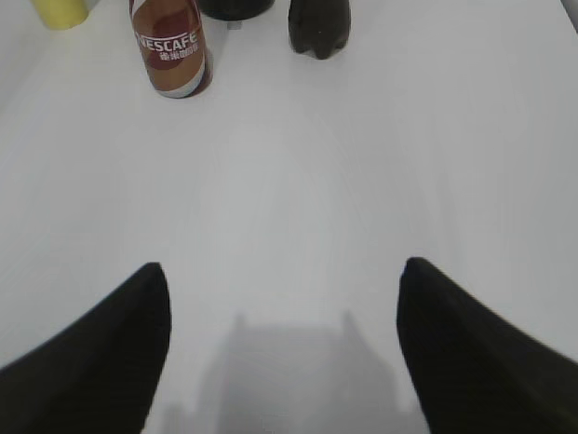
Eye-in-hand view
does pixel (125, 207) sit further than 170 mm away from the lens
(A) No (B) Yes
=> (B) Yes
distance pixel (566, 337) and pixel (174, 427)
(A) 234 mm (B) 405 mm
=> (A) 234 mm
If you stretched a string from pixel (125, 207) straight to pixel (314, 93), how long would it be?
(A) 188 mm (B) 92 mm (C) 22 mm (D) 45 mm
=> (A) 188 mm
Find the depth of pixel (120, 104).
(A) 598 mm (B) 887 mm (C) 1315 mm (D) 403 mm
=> (D) 403 mm
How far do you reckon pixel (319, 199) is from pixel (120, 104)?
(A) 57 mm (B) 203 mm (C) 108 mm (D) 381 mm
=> (B) 203 mm
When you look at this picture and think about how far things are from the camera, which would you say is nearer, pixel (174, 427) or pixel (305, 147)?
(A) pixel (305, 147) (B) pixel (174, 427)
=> (B) pixel (174, 427)
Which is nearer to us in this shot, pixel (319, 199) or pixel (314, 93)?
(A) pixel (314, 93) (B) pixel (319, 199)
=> (B) pixel (319, 199)
